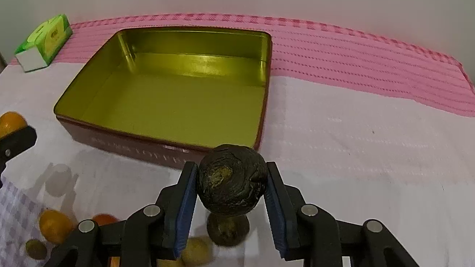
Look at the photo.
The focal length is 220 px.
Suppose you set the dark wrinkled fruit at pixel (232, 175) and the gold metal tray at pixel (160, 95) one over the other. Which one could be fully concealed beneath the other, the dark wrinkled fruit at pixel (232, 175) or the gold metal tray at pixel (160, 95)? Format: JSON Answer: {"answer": "the dark wrinkled fruit"}
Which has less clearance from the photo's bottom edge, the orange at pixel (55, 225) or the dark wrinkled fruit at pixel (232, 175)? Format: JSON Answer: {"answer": "the orange"}
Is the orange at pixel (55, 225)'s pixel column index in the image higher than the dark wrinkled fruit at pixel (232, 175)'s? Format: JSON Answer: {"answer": "no"}
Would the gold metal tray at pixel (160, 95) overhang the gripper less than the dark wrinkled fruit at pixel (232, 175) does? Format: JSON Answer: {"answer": "no"}
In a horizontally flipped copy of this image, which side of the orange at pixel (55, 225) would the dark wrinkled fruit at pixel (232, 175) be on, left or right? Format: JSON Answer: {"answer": "left"}
